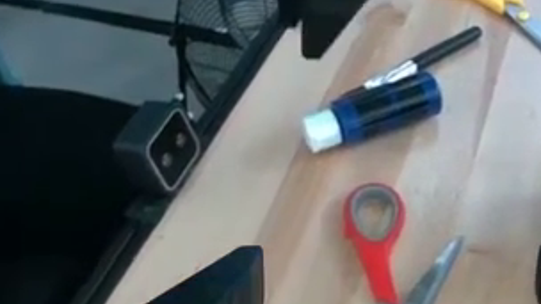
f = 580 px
With the gripper fingers opening to 1.6 cm, is the blue paint bottle too wide to fit between them?
Yes
which way should the red-handled scissors move sideways to be horizontally centered in the image? one word please.
Left
Up or down in the image: which way must the red-handled scissors move to reach the blue paint bottle?
Up
